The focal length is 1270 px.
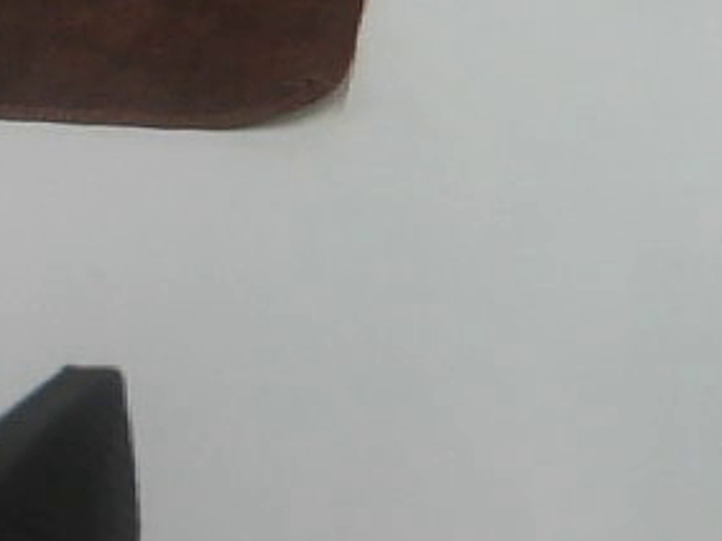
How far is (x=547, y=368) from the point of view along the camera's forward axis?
0.386 metres

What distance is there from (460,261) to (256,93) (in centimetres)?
9.9

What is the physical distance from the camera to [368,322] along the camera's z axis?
40.0 cm

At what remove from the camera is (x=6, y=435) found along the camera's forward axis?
0.108 metres

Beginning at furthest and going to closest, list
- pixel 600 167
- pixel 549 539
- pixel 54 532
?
pixel 600 167 > pixel 549 539 > pixel 54 532

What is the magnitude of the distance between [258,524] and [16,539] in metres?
0.276

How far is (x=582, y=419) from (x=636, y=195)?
0.270ft

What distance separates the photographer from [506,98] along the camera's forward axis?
17.38 inches

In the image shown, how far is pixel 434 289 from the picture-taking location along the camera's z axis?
15.92 inches

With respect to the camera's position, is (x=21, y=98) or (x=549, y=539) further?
(x=21, y=98)

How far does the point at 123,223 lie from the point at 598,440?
0.168 meters

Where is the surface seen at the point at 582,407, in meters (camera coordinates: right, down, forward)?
(0.065, 0.040, 0.379)

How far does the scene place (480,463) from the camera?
373 mm

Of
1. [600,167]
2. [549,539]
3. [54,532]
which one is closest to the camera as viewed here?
[54,532]

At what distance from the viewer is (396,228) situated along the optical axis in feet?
1.369

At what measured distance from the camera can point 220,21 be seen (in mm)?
467

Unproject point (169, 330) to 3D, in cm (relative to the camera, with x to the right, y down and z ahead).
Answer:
(-5.8, 1.8, 40.5)

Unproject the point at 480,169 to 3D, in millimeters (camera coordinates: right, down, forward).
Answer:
(40, -34, 426)

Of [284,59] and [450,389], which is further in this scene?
[284,59]

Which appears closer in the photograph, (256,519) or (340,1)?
(256,519)

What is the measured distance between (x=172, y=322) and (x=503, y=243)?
4.17 inches

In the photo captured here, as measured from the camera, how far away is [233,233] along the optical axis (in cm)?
42.1

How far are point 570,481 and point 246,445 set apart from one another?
0.094 m
